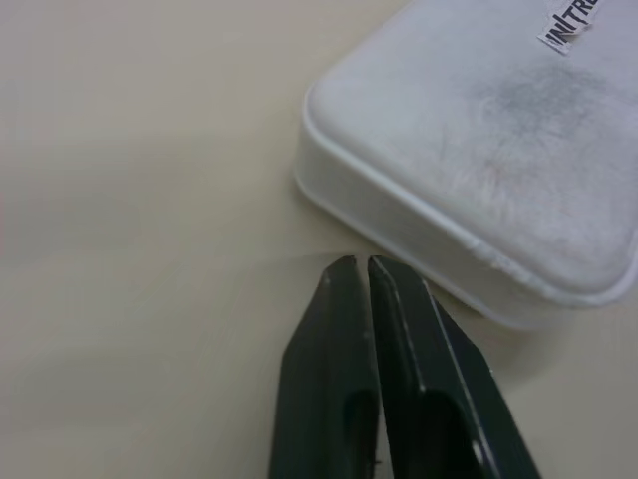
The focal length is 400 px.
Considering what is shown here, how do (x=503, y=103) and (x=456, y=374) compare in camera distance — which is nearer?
(x=456, y=374)

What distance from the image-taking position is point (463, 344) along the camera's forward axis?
0.065 metres

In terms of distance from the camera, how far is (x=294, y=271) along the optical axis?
3.99 inches

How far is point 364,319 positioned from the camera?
6.7cm

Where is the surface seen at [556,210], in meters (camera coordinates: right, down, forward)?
(0.051, -0.007, 0.083)

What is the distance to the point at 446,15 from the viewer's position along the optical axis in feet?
0.363

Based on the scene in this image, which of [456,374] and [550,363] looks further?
[550,363]

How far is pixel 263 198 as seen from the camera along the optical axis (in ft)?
0.358

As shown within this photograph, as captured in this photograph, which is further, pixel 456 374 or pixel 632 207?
pixel 632 207

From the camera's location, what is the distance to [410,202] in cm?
8.3

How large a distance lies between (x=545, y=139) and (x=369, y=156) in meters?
0.045

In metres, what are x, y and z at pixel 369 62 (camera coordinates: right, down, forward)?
(0.013, -0.044, 0.097)

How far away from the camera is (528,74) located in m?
0.103

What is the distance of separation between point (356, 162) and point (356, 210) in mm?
15

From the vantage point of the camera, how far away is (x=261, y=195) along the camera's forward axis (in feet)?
0.359

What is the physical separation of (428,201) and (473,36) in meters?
0.059

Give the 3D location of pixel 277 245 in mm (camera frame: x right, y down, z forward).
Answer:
(-10, 1, 104)

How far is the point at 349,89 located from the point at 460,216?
0.038 meters

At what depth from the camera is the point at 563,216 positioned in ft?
0.270

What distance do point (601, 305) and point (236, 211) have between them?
0.284ft

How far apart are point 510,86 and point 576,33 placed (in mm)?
38
